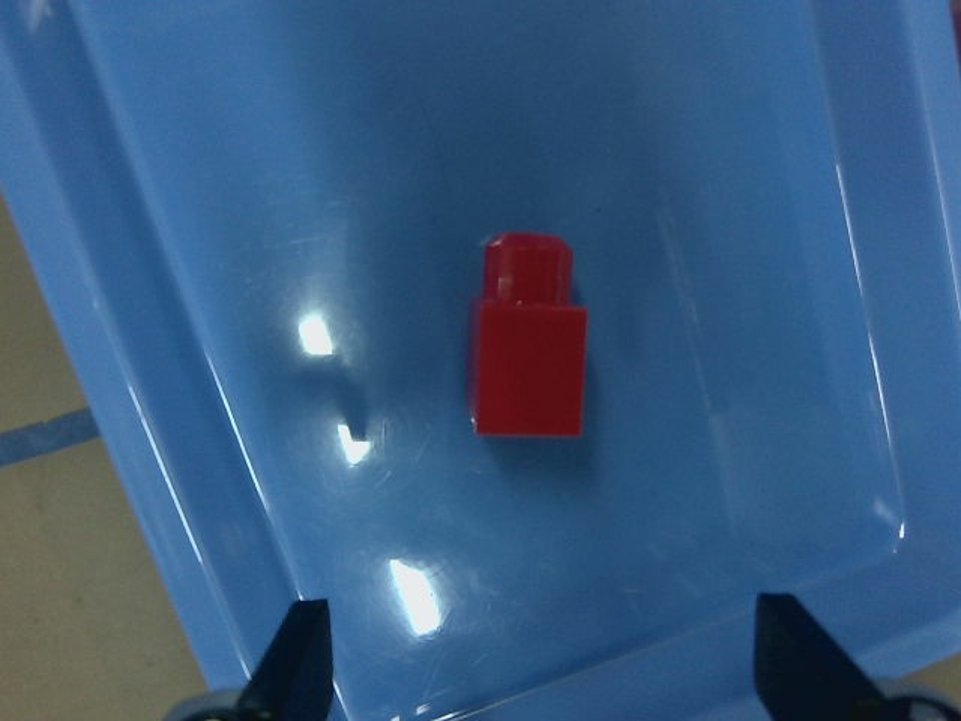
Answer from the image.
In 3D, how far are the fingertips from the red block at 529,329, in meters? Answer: 0.076 meters
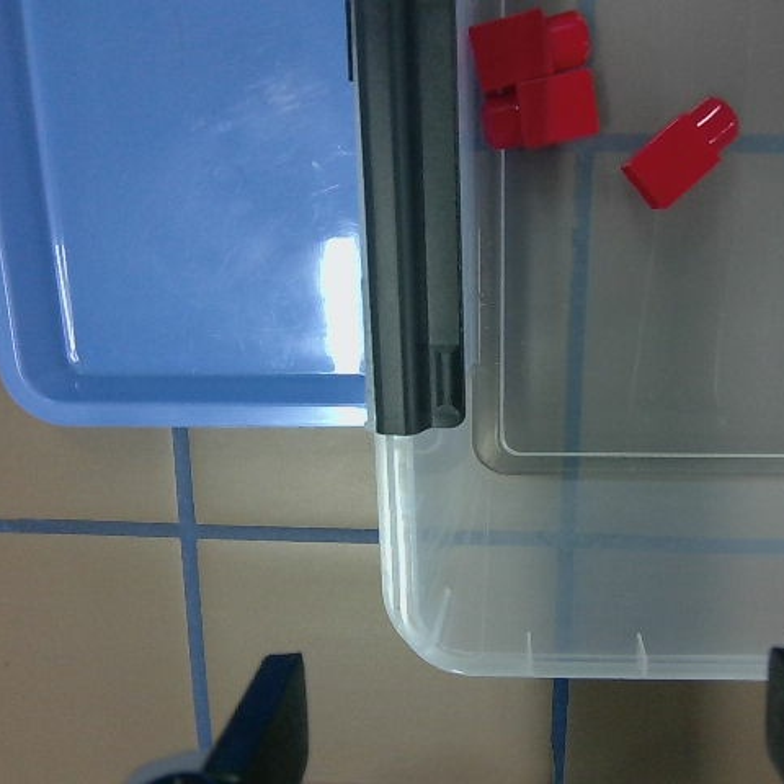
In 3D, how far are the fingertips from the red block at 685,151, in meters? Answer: 0.296 meters
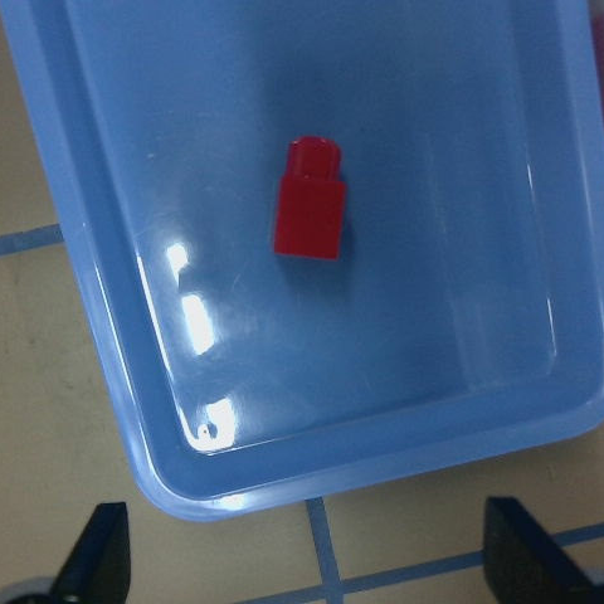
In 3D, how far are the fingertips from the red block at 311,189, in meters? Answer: 0.160 meters
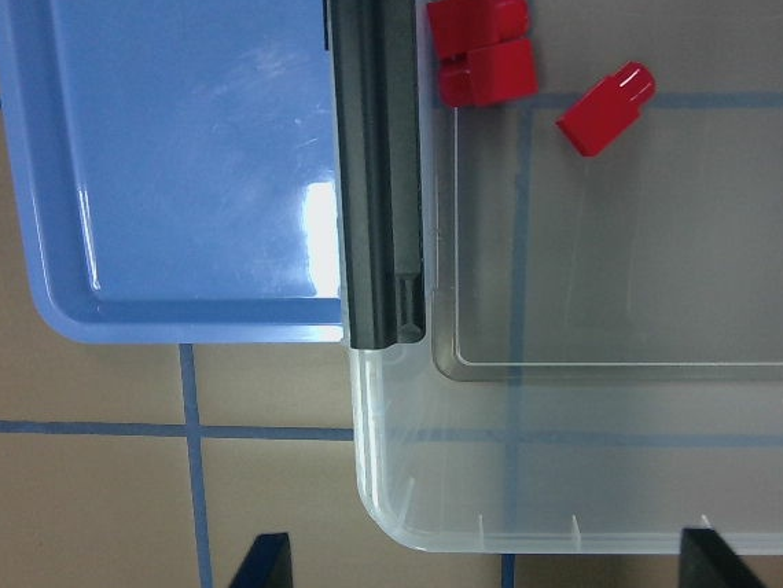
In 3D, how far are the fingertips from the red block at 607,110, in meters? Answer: 0.294 meters
